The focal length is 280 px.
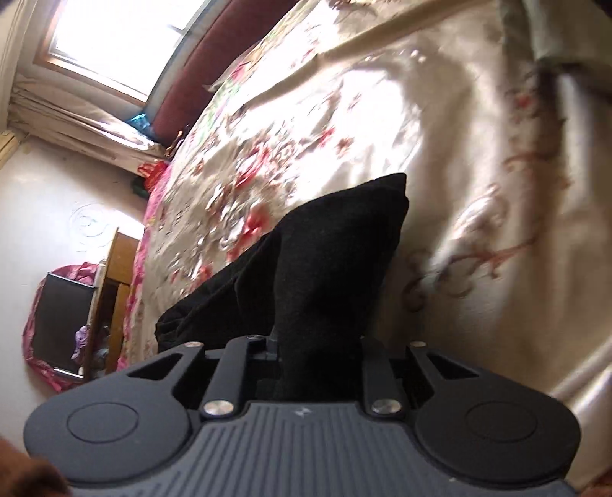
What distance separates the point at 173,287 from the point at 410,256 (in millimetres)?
481

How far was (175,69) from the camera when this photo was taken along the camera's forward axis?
70.76 inches

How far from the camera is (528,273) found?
108mm

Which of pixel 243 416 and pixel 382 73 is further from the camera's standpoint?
pixel 382 73

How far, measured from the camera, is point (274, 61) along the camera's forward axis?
604 millimetres

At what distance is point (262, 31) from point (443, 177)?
2.120 meters

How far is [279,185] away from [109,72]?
2.642 meters

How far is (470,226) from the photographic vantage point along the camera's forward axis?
14.3cm

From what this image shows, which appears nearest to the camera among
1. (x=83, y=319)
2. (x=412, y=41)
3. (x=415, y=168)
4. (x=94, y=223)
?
(x=415, y=168)

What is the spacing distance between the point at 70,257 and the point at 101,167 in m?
1.081

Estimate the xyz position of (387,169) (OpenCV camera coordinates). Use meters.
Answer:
(0.068, -0.067, 0.206)

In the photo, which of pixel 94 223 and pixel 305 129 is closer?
pixel 305 129

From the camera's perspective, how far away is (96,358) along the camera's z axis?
1151 mm

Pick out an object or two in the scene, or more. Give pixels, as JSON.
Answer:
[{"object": "pants", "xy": [329, 260]}]

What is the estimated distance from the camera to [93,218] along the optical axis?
198.0 centimetres

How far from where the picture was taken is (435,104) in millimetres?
186

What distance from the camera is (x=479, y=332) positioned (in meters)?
0.121

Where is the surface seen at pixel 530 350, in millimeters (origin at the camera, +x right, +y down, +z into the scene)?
(108, 44, 94)
